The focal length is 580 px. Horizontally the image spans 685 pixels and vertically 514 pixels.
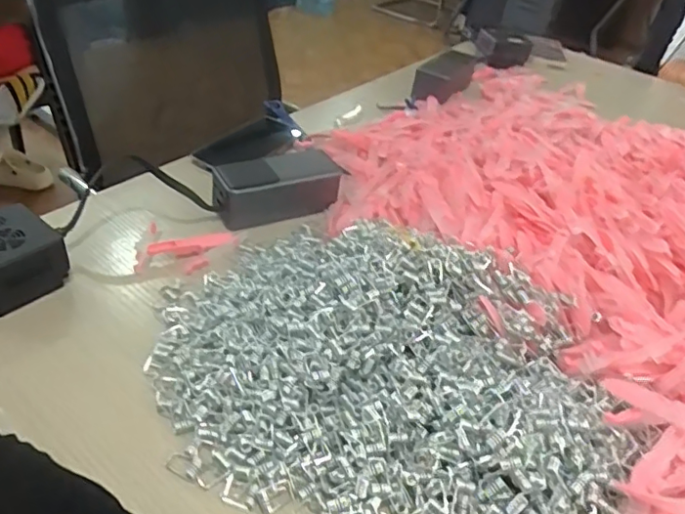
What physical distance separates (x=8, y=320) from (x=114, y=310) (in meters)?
0.08

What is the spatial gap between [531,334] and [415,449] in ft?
0.47

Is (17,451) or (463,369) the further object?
(463,369)

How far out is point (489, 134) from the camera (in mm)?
731

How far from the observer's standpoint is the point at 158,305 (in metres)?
0.47

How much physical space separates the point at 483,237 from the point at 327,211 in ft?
0.52

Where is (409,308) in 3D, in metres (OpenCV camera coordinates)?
(0.053, 0.041, 0.463)

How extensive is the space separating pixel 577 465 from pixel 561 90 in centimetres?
73.3

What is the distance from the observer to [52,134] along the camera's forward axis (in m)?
2.01

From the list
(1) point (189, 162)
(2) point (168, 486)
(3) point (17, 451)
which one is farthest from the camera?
(1) point (189, 162)

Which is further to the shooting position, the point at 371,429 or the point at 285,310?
the point at 285,310

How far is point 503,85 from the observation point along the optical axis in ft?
2.97

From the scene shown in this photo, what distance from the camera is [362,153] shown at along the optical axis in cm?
69.7

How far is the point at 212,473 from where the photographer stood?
365 millimetres

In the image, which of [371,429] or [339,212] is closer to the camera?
[371,429]

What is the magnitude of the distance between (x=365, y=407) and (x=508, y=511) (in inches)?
4.19

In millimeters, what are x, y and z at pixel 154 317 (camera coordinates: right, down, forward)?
(-155, 50, 465)

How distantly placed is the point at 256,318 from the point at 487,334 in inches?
7.11

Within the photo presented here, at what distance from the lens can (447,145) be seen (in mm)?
706

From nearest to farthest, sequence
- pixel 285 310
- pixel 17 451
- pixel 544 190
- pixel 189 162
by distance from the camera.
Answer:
pixel 17 451 → pixel 285 310 → pixel 544 190 → pixel 189 162

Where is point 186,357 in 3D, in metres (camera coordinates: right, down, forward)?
(-0.119, 0.076, 0.429)

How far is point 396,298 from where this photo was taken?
0.47 meters

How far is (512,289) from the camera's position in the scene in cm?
48.8
